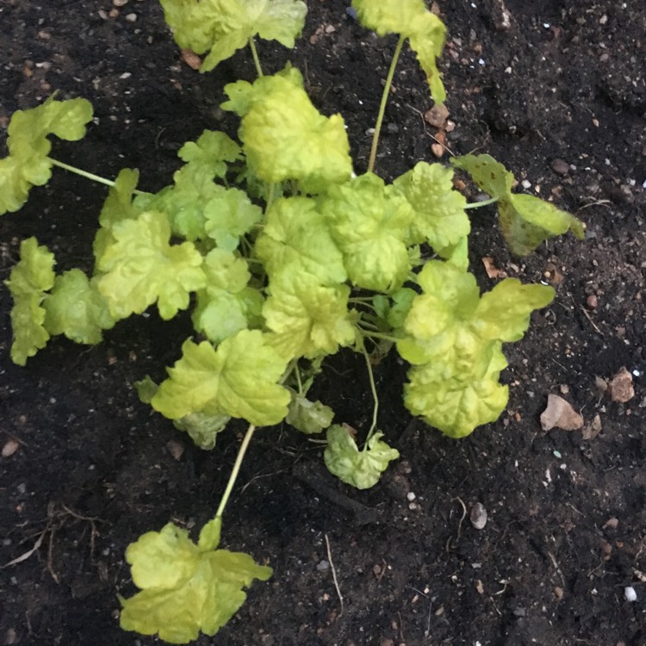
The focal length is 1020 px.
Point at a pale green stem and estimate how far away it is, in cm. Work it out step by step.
Location: (383, 103)
Endpoints: (368, 170), (400, 36)
Span in pixels = √((400 − 368)² + (170 − 36)²) = 138 px
Physical span ≈ 7.0 cm
Depth = focal length × physical span ÷ span in pixels = 1020 × 7.0 ÷ 138 = 51.7 cm
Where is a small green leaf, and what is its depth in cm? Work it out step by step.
Location: (227, 382)
Endpoints: (160, 385), (281, 375)
Span in pixels = √((281 − 160)² + (385 − 375)²) = 121 px
Physical span ≈ 5.3 cm
Depth = focal length × physical span ÷ span in pixels = 1020 × 5.3 ÷ 121 = 44.7 cm
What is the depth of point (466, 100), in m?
0.649
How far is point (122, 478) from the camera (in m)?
0.532
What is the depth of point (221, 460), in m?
0.545
